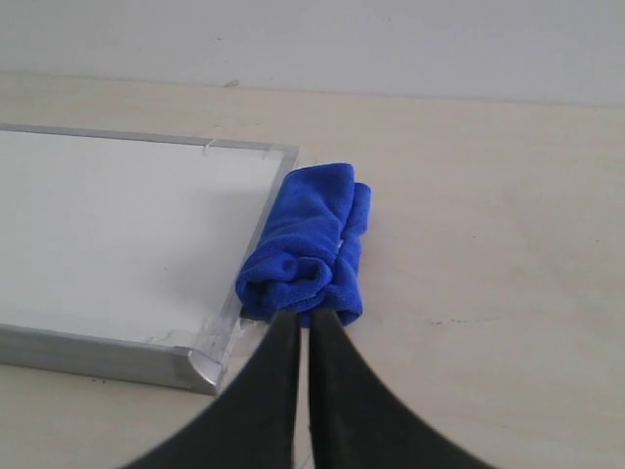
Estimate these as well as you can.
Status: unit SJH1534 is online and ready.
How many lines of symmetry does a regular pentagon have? A regular pentagon has five lines of symmetry.
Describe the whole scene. A folded blue cloth lies on a pale, wood-like surface, beside a flat white panel with a metallic-looking frame. Two dark gripper fingers reach in from the bottom of the photo, and a plain pale wall is behind.
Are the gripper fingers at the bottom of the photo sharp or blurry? Blurry
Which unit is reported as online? SJH1534
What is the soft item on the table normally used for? Wiping or drying things
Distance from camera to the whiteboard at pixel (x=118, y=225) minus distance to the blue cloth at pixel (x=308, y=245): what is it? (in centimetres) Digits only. 9.2
